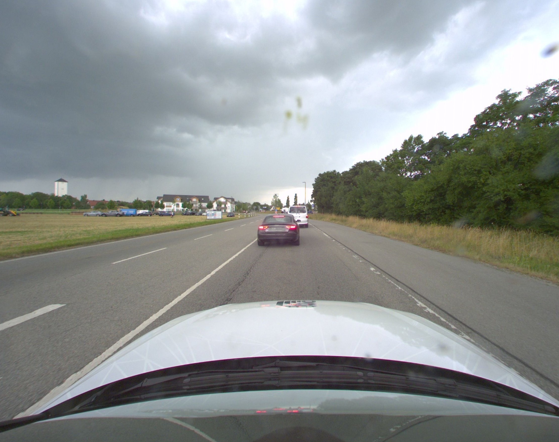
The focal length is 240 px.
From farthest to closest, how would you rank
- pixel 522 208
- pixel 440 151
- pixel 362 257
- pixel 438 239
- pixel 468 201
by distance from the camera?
pixel 440 151 > pixel 468 201 > pixel 522 208 > pixel 438 239 > pixel 362 257

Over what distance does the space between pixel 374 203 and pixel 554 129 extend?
2021 cm

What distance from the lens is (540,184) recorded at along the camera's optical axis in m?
11.9

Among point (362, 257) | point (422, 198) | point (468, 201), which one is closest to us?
point (362, 257)

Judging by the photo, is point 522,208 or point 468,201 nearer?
point 522,208

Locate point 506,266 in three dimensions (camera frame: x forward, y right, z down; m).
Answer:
(6.84, 6.75, 1.32)

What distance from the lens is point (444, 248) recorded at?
32.2ft

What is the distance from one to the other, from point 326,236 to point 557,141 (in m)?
11.3

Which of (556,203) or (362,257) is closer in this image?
(362,257)

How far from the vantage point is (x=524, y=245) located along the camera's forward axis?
7.99 metres

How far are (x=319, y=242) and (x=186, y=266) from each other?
638 cm

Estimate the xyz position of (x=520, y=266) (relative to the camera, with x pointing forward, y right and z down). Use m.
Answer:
(6.72, 7.05, 1.31)

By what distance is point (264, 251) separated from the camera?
9433mm

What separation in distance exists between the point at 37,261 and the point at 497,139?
2113cm

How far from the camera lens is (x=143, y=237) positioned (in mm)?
15212

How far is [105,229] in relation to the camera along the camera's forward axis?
30303mm

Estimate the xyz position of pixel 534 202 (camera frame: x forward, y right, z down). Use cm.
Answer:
(1108, 1253, -90)

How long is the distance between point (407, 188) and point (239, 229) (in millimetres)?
16804

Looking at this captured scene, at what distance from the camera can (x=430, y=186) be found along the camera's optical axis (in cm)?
1874

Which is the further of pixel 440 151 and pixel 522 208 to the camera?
pixel 440 151

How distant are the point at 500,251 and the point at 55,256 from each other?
617 inches

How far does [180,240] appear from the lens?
1326 cm

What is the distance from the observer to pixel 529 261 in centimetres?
742
